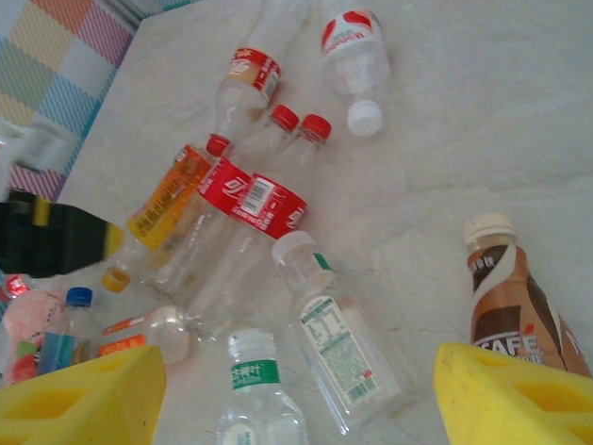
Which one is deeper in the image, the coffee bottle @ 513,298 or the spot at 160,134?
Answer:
spot at 160,134
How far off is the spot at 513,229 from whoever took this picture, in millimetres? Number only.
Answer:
263
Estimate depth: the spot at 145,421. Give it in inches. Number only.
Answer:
3.3
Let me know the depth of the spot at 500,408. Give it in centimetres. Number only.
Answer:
6.5
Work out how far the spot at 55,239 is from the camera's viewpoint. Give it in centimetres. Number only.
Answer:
30.9
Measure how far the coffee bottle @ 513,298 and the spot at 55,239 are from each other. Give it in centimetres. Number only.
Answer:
34.8
